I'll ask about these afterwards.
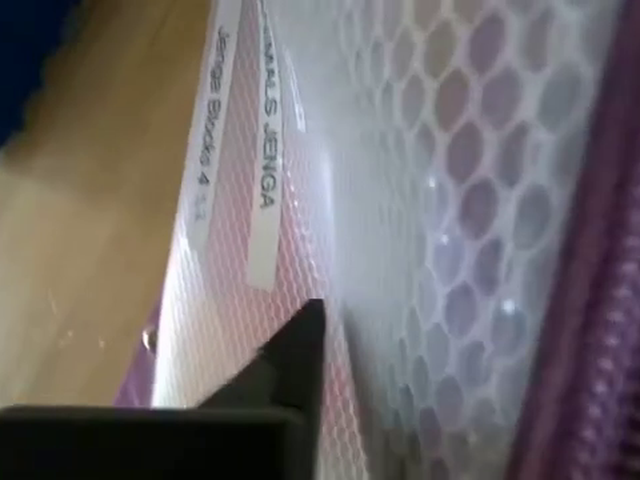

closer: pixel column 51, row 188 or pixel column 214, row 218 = Pixel column 214, row 218.
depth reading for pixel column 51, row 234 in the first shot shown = 268 millimeters.
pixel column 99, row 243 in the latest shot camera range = 251 millimeters.
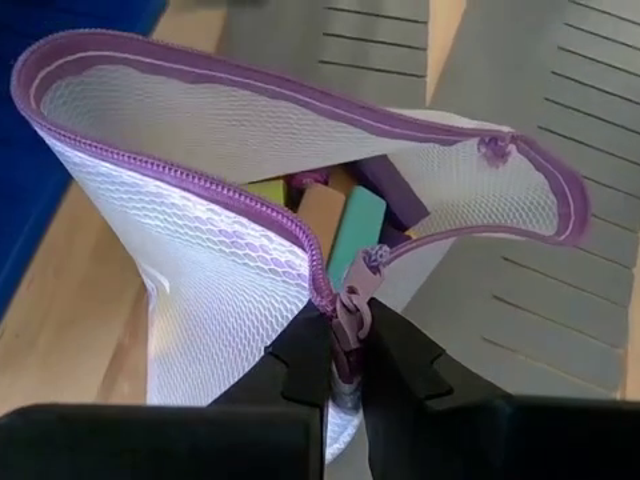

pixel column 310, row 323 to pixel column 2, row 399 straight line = 275 millimeters.
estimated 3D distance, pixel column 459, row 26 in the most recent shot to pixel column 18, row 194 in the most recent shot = 407 millimeters.
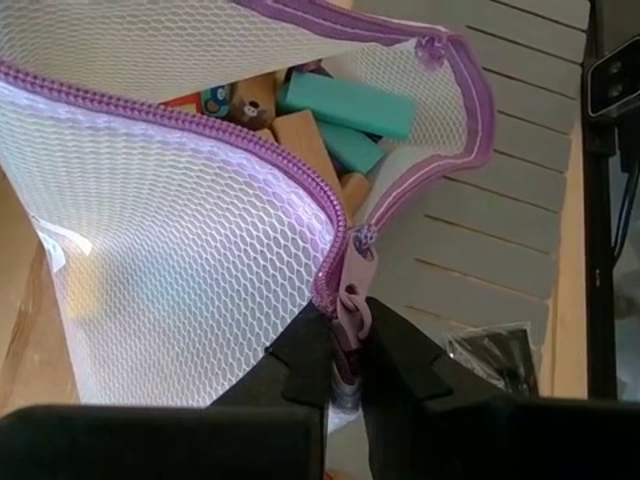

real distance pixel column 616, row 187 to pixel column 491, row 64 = 133 millimeters.
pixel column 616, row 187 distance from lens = 336 millimeters.
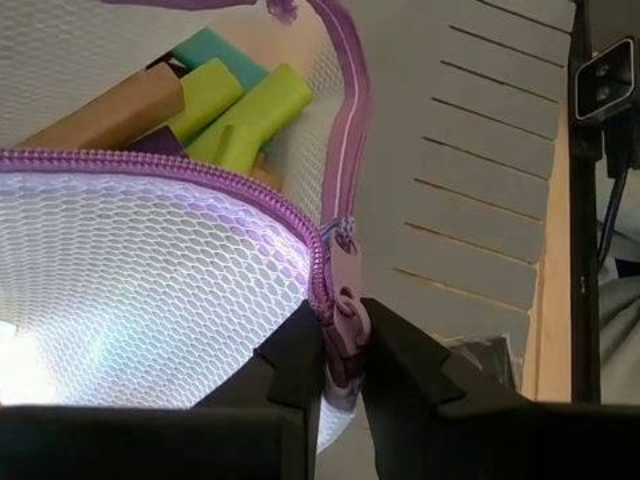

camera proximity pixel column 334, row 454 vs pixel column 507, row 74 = Pixel column 334, row 454.
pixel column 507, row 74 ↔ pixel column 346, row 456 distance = 299 millimeters.
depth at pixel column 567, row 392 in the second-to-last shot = 296 millimeters.
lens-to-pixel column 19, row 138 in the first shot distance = 293 millimeters.
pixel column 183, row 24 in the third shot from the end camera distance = 382 millimeters.
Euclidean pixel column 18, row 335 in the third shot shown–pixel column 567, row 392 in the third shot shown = 350 millimeters.
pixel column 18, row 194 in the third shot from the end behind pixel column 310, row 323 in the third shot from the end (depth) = 207 millimeters.
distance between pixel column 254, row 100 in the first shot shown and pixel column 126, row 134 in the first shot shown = 108 millimeters.
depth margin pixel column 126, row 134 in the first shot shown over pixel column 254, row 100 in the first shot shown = 64 millimeters.
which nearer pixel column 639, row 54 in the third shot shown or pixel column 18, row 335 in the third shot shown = Pixel column 18, row 335 in the third shot shown.
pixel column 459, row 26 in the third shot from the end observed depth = 419 millimeters.
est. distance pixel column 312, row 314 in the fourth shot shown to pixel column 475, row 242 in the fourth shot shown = 238 millimeters.
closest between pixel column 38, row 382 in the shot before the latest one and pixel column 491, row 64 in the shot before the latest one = Pixel column 38, row 382 in the shot before the latest one.
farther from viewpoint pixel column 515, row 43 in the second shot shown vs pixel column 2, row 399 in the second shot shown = Pixel column 515, row 43 in the second shot shown.
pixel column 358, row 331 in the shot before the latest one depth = 88 millimeters.
